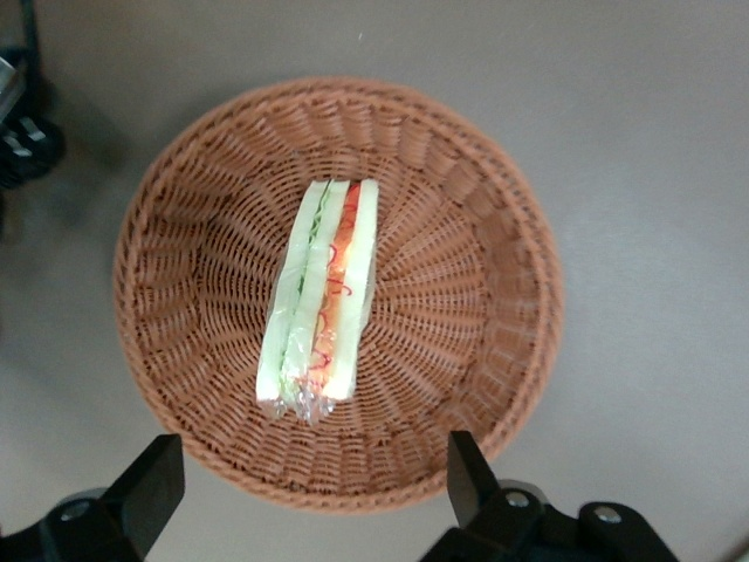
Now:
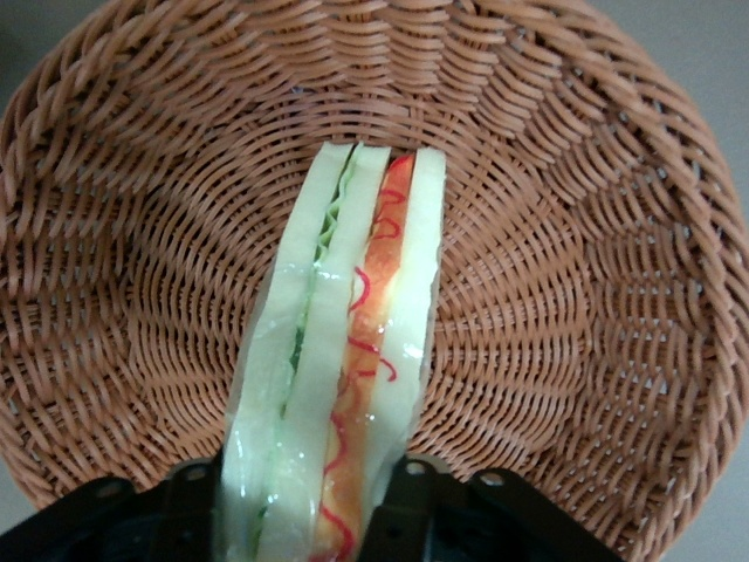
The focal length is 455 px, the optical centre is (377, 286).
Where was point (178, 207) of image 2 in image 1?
[228, 227]
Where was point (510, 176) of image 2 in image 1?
[422, 190]
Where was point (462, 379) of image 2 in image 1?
[408, 316]
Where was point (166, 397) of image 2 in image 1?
[225, 349]
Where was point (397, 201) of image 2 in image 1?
[353, 210]
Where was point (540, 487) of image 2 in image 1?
[469, 387]
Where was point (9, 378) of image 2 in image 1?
[139, 333]
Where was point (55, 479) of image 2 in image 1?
[165, 396]
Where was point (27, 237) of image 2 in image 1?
[149, 248]
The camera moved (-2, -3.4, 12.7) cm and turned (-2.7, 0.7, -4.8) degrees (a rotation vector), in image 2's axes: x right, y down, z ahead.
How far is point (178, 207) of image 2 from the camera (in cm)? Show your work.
Match in image 1: (228, 227)
Lens distortion: small
Corrected for the turn = (228, 227) rotated by (2.7, -0.7, 4.8) degrees = (227, 192)
Disparity in x = 227 - 178 = 49 px
Pixels from centre = 227 - 377 = -150 px
Depth = (focal length · move right - pixels from centre · move ahead) / disparity = (455 · (-2) - (-150) · 12.7) / 49 = (-910 - (-1905)) / 49 = 995 / 49 = 20.3 cm
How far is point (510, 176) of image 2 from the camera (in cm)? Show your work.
Match in image 1: (422, 190)
Lens distortion: small
Corrected for the turn = (422, 190) rotated by (2.7, -0.7, 4.8) degrees = (426, 171)
Disparity in x = 426 - 510 = -84 px
Pixels from centre = 426 - 377 = 49 px
Depth = (focal length · move right - pixels from centre · move ahead) / disparity = (455 · (-2) - 49 · 12.7) / (-84) = (-910 - 622.3) / (-84) = -1532.3 / (-84) = 18.2 cm
